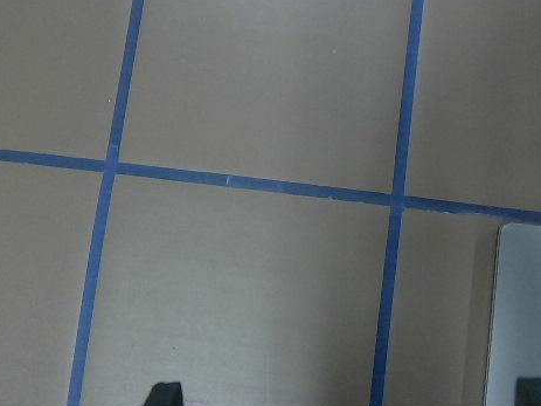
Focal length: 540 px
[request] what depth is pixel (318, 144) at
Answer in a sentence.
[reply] Measured from the camera, pixel (318, 144) is 45.4 centimetres away.
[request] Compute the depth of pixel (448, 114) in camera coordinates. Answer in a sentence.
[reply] Seen from the camera, pixel (448, 114) lies at a depth of 44.7 centimetres.
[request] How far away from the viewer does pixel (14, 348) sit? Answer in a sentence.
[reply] The distance between the lens and pixel (14, 348) is 45.8 centimetres.
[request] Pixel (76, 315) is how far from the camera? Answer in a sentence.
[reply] The distance from the camera to pixel (76, 315) is 45.6 centimetres.
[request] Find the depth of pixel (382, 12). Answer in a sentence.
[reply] The range from the camera to pixel (382, 12) is 46.0 centimetres.
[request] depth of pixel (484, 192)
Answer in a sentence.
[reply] Pixel (484, 192) is at a depth of 43.8 centimetres.
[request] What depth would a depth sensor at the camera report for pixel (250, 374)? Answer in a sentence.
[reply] The distance from the camera to pixel (250, 374) comes out to 43.9 centimetres.
